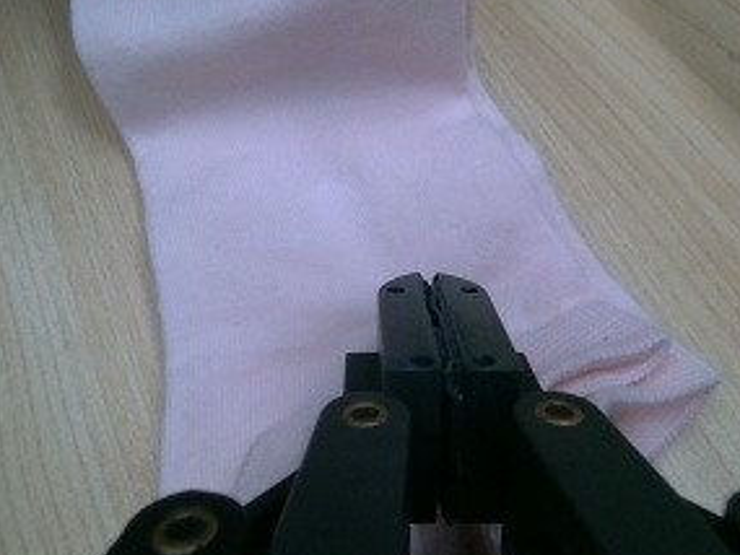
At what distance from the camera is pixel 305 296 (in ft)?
0.35

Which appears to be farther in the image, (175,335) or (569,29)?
(569,29)

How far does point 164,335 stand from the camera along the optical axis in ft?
0.38

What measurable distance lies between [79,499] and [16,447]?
0.02 meters

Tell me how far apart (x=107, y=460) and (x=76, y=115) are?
8.2 cm

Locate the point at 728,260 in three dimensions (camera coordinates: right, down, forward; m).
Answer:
(0.083, -0.004, 0.128)

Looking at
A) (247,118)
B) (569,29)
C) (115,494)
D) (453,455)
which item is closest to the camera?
(453,455)

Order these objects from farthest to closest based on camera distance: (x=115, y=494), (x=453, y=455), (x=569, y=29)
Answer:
(x=569, y=29) → (x=115, y=494) → (x=453, y=455)

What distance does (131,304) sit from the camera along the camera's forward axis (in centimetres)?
11.7

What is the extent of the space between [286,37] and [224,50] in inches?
0.58

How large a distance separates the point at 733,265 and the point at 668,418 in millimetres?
47

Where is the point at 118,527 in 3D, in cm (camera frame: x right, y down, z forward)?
(-4.5, 4.5, 10.0)

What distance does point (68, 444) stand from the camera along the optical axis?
10.6cm

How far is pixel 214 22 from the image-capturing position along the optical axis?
0.403 ft

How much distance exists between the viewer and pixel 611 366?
0.10 meters

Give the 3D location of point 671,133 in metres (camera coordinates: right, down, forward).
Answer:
(0.077, -0.037, 0.142)

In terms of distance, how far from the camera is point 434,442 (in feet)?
0.22

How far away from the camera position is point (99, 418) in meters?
0.11

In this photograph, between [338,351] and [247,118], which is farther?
[247,118]

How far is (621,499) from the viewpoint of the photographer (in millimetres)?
50

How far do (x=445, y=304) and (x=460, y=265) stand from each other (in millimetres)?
31

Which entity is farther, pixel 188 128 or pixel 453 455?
pixel 188 128

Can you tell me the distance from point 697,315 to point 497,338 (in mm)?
75
